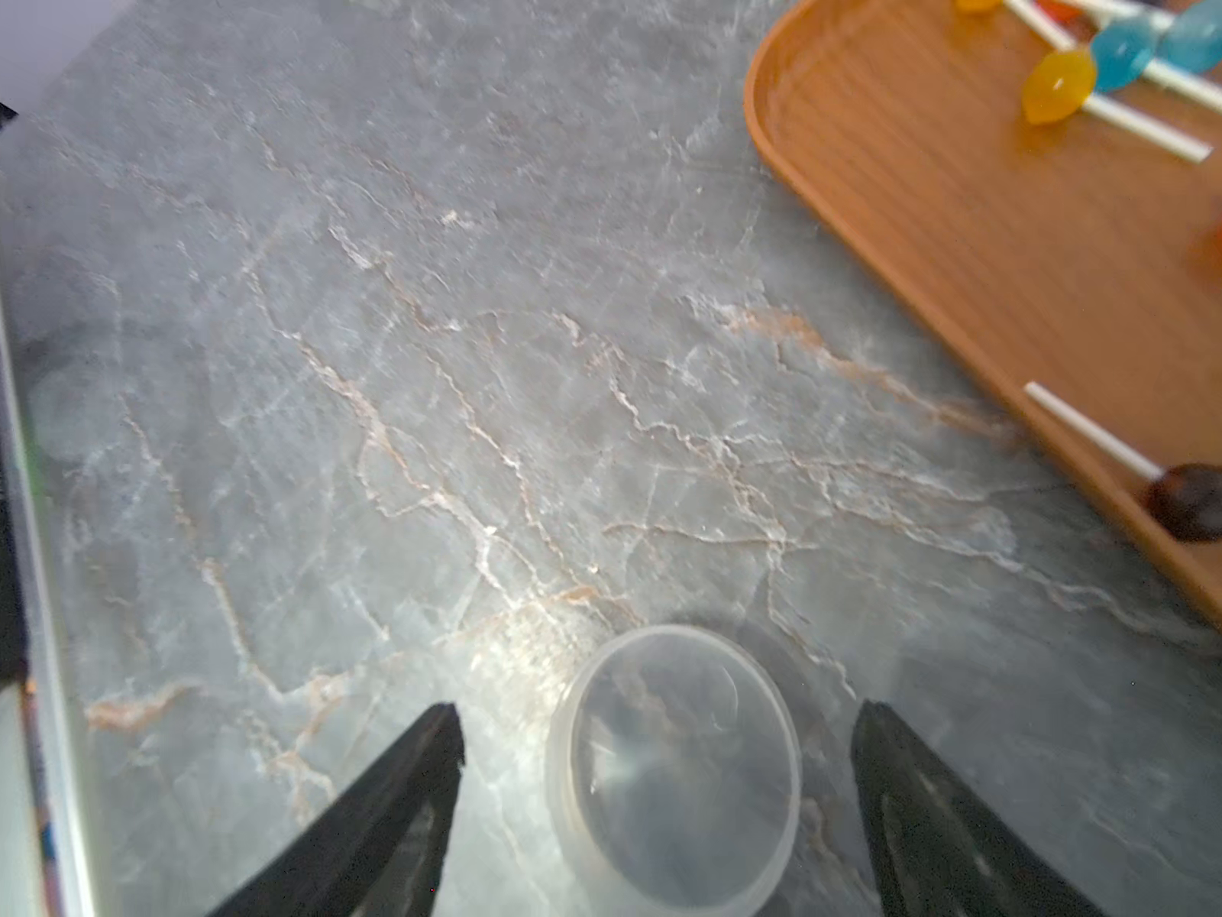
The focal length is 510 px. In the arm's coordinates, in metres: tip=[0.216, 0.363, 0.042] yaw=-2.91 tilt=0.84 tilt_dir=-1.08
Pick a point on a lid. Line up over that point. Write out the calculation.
Lid: at (677, 769)
Going straight down, the gripper lands at: (686, 719)
Offset right in the image ≈ -0.002 m
Offset up in the image ≈ -0.010 m
Image right, in the arm's axes = (cos(yaw), sin(yaw)) = (cos(-2.91), sin(-2.91)) = (-0.973, -0.230)
Image up, in the arm's axes = (-sin(yaw), cos(yaw)) = (0.230, -0.973)
Move = offset right × image right + offset up × image up = -0.002 × (-0.973, -0.230) + (-0.010) × (0.230, -0.973) = (0.000, 0.010) m
New position = tip + move = (0.216, 0.363) + (0.000, 0.010) = (0.216, 0.373) m
Length of the move = √(0.000² + 0.010²) = 0.010 m
Lined up already (within 0.02 m)? 0.010 < 0.02, so yes
